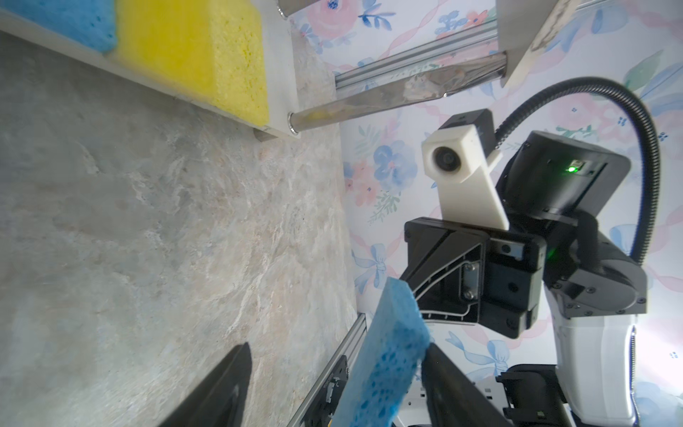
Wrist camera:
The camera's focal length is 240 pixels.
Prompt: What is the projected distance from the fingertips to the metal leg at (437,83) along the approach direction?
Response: Roughly 0.252 m.

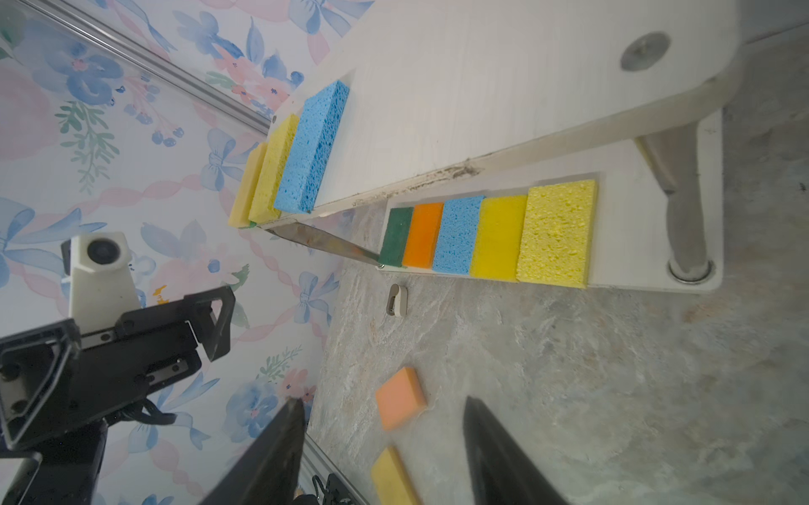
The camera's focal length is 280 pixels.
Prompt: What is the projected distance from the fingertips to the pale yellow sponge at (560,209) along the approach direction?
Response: Roughly 0.275 m.

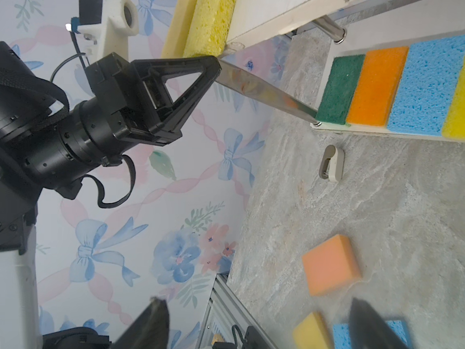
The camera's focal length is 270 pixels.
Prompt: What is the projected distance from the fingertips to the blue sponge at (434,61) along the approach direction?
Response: Roughly 0.316 m.

